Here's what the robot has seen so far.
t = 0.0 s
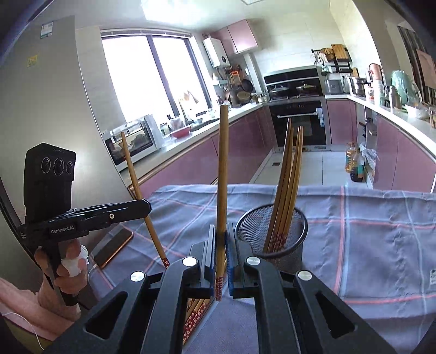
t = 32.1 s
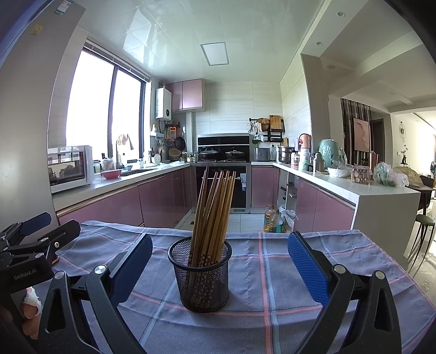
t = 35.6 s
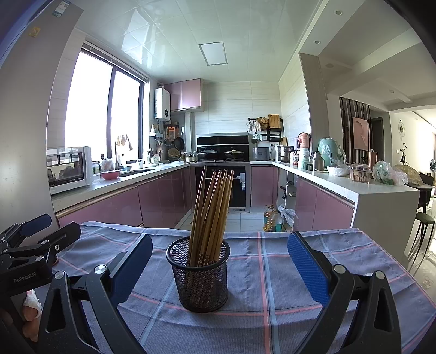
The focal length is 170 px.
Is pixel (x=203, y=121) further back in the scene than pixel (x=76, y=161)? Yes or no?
yes
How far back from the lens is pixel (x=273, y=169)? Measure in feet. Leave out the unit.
7.5
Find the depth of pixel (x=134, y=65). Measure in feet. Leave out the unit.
5.2
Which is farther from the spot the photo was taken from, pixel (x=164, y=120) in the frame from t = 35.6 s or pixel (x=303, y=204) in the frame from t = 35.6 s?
pixel (x=164, y=120) in the frame from t = 35.6 s
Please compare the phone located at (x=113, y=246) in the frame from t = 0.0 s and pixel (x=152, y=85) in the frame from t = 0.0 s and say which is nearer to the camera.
phone located at (x=113, y=246) in the frame from t = 0.0 s
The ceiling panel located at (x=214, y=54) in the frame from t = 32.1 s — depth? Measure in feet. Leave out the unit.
5.4
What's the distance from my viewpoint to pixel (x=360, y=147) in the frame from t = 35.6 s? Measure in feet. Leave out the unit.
8.1
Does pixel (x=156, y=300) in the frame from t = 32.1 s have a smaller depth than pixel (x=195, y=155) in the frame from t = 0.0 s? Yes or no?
yes
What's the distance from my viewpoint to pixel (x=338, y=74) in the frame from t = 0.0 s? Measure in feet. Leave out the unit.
5.1
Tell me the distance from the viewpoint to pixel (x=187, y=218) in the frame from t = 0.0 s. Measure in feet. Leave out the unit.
1.4
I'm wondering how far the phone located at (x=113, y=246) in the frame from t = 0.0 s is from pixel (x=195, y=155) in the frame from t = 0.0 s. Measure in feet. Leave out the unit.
2.6
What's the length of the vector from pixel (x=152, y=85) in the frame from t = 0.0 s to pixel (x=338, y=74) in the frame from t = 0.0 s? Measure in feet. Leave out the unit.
8.3
